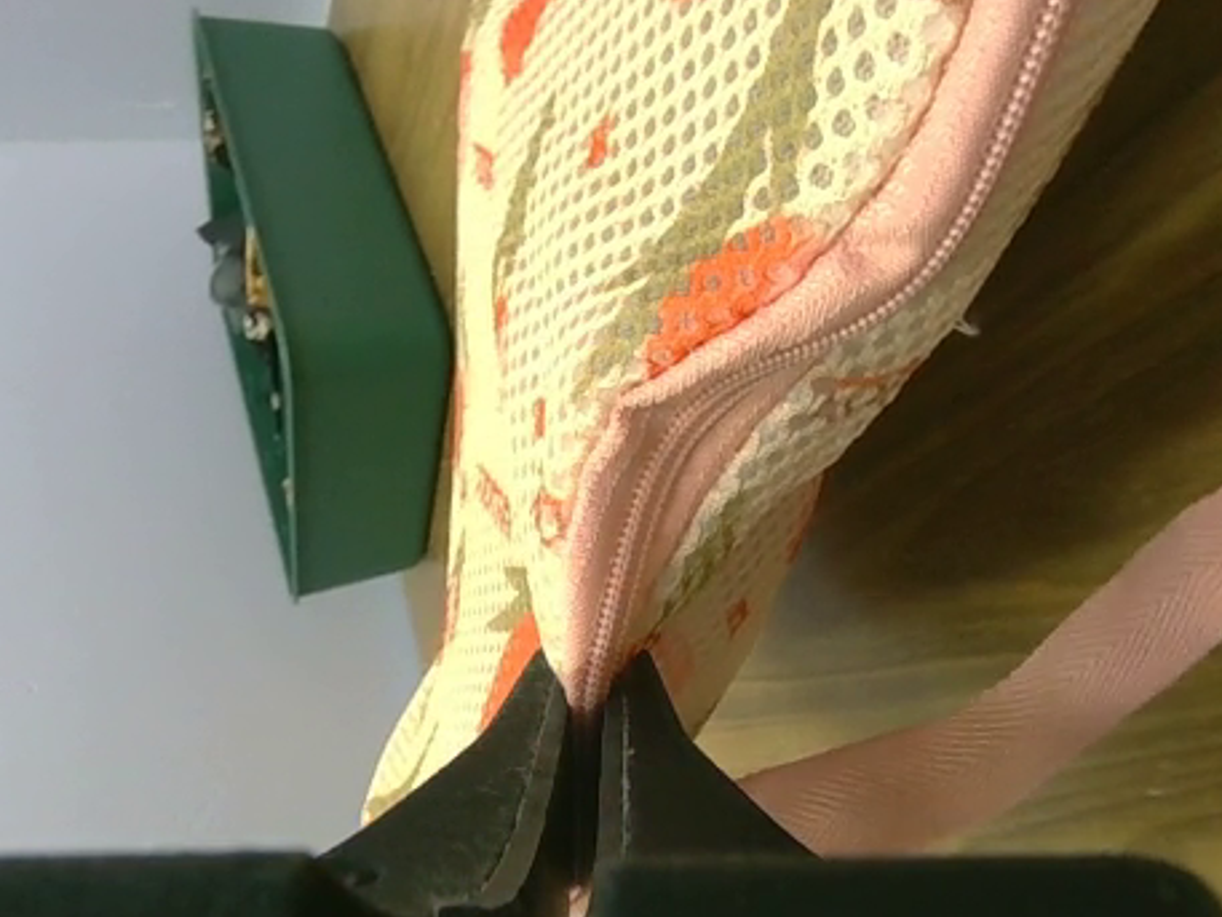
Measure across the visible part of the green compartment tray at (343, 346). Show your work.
Real span ≈ 32.9 cm
Edges: (267, 25), (393, 570)
Span in pixels = √((393 - 267)² + (570 - 25)²) = 559 px
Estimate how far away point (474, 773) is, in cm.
9.8
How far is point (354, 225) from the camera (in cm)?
53.5
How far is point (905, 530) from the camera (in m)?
0.231
